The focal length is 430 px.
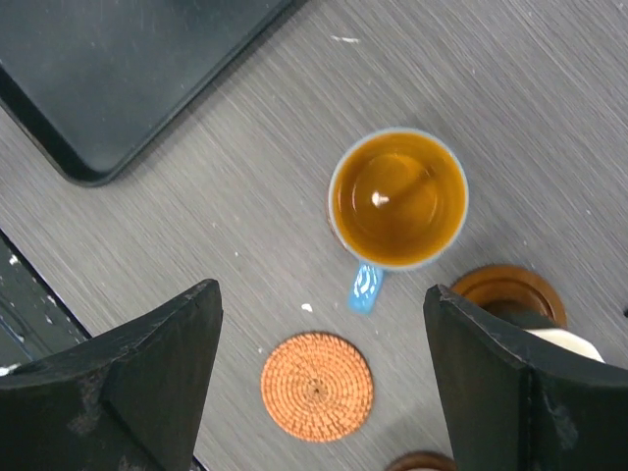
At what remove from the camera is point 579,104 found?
34.5cm

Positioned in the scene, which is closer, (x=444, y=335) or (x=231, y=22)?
(x=444, y=335)

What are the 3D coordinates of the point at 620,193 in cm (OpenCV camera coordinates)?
(26.0, -3.5, 34.7)

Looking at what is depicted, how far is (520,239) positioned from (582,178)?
0.07 m

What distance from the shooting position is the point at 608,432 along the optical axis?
0.05 metres

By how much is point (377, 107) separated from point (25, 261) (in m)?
0.38

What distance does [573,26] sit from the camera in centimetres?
34.0

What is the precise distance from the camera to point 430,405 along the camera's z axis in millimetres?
389

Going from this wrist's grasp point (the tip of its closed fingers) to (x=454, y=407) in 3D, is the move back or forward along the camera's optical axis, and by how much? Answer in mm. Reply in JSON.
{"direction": "back", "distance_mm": 36}

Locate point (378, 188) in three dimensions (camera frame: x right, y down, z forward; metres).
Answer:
(0.055, -0.040, 0.362)

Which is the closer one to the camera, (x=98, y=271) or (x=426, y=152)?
(x=426, y=152)

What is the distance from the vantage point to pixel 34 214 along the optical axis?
43.1cm

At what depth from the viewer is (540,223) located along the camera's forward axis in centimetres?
35.9

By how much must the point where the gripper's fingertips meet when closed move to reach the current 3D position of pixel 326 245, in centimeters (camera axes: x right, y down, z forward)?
(0.9, -1.0, 24.0)

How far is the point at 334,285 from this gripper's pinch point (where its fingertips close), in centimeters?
24.4

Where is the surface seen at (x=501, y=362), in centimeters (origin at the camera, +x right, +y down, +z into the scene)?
(3.7, 2.5, 8.2)

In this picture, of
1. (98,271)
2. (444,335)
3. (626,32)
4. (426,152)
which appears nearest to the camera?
(444,335)

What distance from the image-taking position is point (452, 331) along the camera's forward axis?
0.376ft

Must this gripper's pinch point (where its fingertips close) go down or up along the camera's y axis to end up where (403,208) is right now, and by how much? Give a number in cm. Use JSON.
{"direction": "up", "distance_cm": 4.3}

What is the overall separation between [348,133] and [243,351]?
0.23 meters

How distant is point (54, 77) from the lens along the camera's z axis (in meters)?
0.41

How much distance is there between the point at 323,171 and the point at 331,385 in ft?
0.65

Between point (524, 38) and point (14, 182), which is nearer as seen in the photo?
point (524, 38)

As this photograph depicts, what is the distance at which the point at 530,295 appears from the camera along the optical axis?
1.164 ft

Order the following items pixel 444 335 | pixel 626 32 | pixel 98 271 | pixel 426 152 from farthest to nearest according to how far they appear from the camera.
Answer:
pixel 98 271, pixel 626 32, pixel 426 152, pixel 444 335

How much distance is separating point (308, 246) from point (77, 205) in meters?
0.23

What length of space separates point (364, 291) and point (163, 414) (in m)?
0.19
